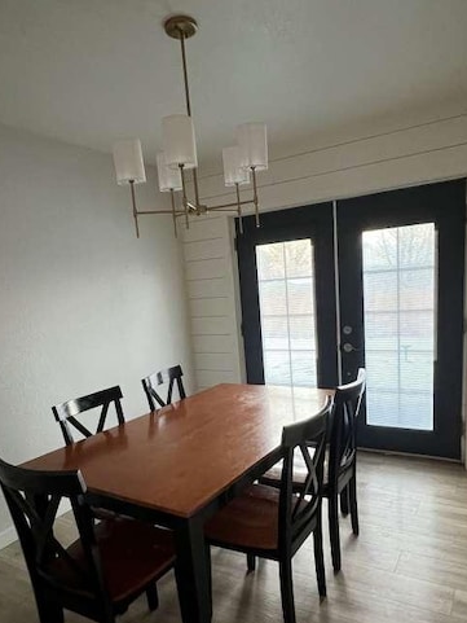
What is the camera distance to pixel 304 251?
12.3ft

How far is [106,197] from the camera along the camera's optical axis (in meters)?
3.54

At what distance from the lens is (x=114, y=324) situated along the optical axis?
11.5 feet

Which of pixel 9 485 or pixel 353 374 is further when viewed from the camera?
pixel 353 374

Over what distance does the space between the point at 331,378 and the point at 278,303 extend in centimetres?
82

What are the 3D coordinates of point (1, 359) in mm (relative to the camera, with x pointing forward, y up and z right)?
(2702, -331, -1466)

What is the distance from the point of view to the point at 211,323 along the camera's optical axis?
4.22m

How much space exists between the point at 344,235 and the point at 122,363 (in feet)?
6.82

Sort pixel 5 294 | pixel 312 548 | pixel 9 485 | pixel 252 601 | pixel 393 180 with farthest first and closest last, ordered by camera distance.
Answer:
pixel 393 180 > pixel 5 294 > pixel 312 548 > pixel 252 601 > pixel 9 485

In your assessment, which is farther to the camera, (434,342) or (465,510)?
(434,342)

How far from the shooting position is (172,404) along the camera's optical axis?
270cm

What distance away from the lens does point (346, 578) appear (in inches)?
77.7

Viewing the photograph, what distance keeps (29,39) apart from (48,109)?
711 mm

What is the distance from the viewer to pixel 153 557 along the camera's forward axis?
1532mm

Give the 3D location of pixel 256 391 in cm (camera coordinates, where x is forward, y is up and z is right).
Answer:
(275, -55, 15)

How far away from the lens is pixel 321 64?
2.49 m

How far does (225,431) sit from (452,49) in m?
2.25

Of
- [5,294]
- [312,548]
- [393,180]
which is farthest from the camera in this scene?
[393,180]

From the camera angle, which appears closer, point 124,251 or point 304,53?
point 304,53

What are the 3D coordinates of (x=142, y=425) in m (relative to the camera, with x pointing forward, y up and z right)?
(2.28, -0.64, -0.49)

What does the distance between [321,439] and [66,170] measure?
2627mm

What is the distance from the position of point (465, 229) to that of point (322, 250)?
103 centimetres

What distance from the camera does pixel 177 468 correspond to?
5.33 ft
